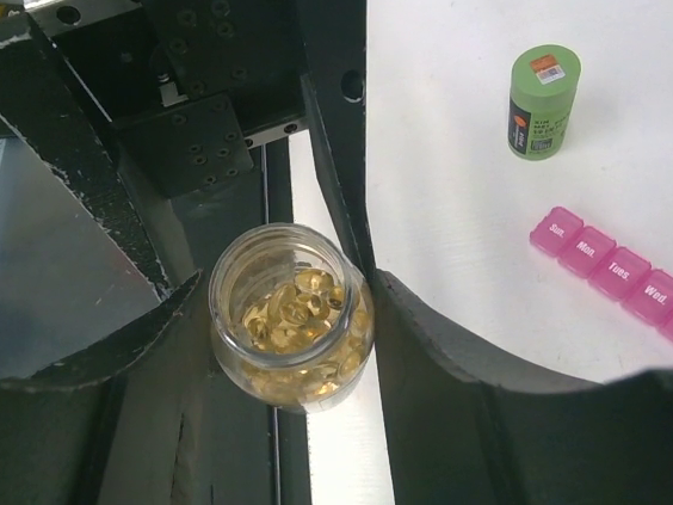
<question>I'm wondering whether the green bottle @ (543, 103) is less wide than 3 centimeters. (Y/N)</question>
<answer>N</answer>
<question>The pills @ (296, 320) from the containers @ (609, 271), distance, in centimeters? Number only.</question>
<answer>32.8</answer>
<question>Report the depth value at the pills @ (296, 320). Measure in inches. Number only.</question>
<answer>6.2</answer>
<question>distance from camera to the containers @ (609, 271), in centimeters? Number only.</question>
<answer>37.0</answer>
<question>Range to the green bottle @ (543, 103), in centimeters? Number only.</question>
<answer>36.3</answer>
